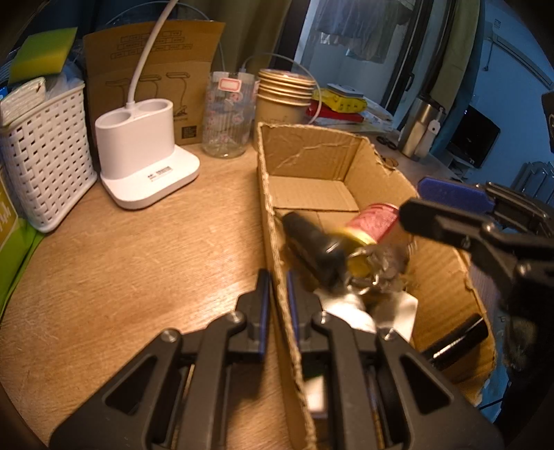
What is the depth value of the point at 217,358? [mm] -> 56
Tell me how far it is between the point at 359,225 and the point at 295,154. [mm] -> 128
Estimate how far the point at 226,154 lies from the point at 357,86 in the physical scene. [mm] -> 2275
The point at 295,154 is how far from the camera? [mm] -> 227
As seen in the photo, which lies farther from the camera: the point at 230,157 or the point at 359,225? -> point at 230,157
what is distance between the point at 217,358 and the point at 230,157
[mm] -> 237
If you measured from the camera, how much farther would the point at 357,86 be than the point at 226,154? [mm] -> 1549
